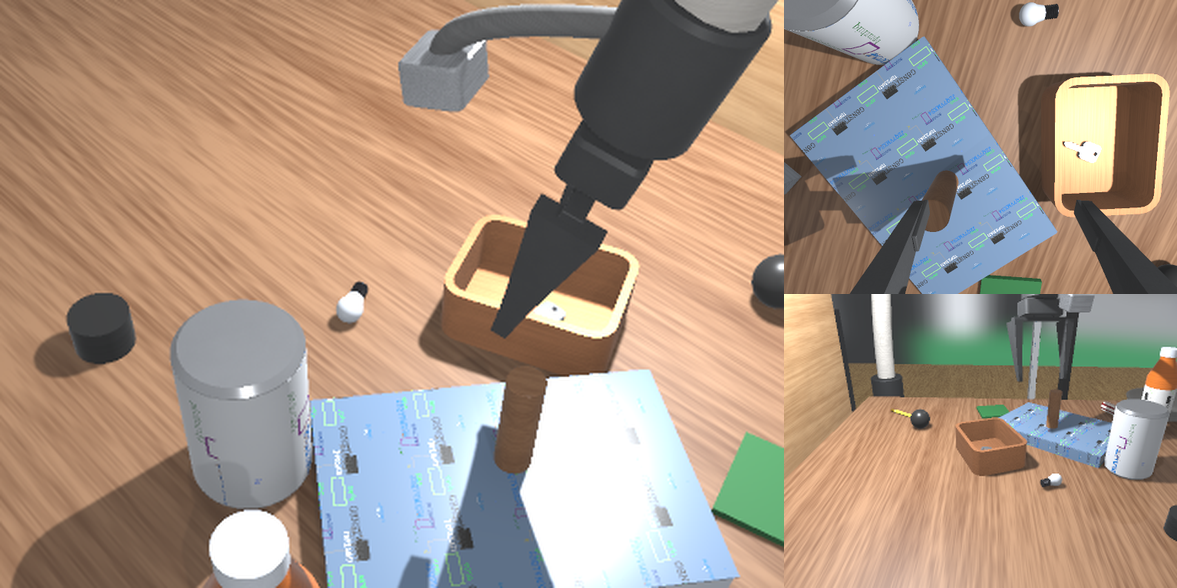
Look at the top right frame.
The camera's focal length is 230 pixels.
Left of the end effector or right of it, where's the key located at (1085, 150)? right
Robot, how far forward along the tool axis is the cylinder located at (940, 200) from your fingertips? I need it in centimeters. 2.8 cm
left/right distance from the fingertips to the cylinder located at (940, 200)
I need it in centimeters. left 3.8 cm
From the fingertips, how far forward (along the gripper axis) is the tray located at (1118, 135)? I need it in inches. 4.9 in
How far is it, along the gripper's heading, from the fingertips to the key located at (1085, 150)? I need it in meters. 0.115 m
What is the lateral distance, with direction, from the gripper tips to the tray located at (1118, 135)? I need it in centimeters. right 12.8 cm
